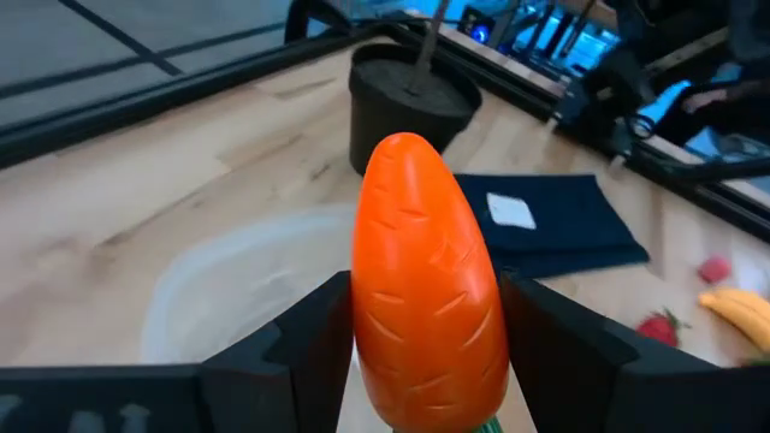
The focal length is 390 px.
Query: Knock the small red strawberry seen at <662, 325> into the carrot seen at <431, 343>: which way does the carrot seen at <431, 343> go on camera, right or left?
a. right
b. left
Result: b. left
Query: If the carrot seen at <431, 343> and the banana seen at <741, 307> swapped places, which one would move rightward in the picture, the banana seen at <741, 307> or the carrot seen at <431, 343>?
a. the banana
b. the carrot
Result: b. the carrot
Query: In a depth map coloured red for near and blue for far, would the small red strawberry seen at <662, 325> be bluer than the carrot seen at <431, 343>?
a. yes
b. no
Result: a. yes
